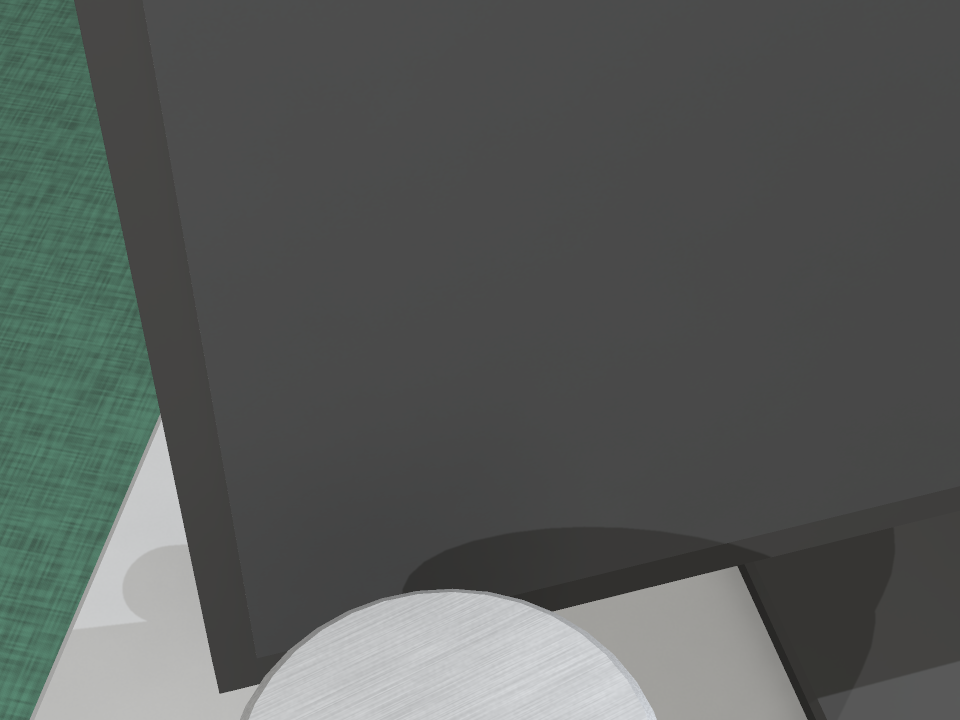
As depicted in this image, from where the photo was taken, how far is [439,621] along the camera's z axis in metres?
0.325

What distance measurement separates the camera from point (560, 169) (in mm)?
303

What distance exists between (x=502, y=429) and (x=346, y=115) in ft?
0.293

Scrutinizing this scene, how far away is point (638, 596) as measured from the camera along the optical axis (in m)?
0.509

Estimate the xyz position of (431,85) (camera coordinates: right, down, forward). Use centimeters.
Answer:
(-0.7, -4.2, 28.1)

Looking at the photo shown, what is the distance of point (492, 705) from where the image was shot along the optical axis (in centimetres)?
31.4

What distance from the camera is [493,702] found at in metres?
0.315

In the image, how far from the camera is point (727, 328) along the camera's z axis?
34.7cm

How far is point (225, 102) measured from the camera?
27.3cm

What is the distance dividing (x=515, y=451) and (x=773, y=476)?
2.53 inches

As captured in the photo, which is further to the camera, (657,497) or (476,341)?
(657,497)

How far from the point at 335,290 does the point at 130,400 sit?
1.495 meters

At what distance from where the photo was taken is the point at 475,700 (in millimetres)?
315

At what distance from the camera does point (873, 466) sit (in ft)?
1.306

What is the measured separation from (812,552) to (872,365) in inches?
5.76

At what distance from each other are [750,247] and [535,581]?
0.099 metres

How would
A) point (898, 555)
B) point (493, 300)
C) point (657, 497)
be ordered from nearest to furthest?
point (493, 300)
point (657, 497)
point (898, 555)

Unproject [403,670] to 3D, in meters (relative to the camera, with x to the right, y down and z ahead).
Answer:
(-0.013, 0.054, 0.319)

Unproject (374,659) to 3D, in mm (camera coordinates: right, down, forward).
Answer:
(-18, 52, 320)

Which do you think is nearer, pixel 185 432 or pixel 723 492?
pixel 185 432

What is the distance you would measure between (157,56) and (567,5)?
6.2 centimetres

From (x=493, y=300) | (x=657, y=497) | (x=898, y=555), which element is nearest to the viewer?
(x=493, y=300)
